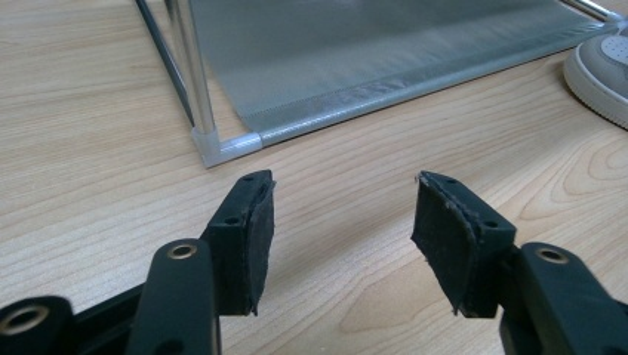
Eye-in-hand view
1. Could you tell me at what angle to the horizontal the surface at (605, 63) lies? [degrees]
48°.
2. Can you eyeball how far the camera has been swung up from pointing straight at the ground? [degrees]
37°.
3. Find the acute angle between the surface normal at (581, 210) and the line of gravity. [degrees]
0°.
